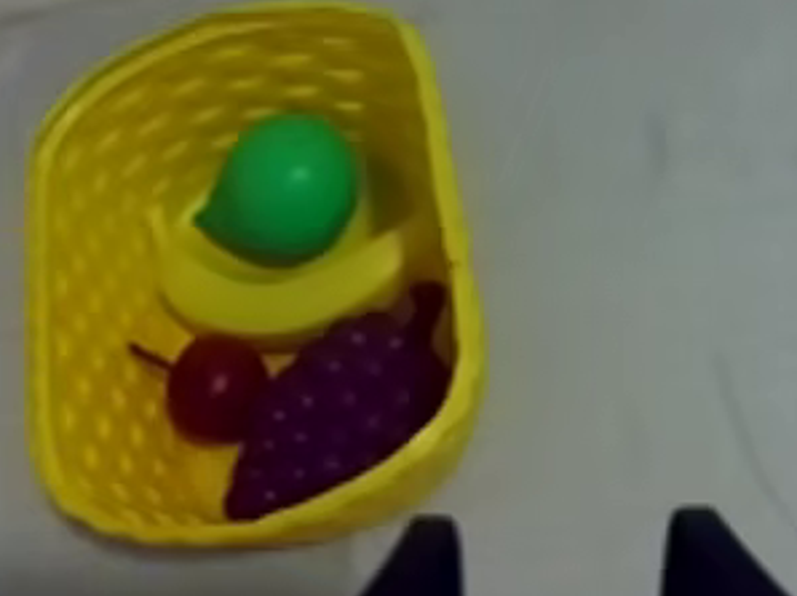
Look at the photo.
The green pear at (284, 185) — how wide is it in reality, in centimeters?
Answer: 6.5
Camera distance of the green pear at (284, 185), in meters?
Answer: 0.461
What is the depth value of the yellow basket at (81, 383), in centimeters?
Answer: 41.0
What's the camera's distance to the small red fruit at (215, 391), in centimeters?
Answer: 44.5
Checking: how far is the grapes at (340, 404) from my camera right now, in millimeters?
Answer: 429
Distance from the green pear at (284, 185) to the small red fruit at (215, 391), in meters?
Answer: 0.099
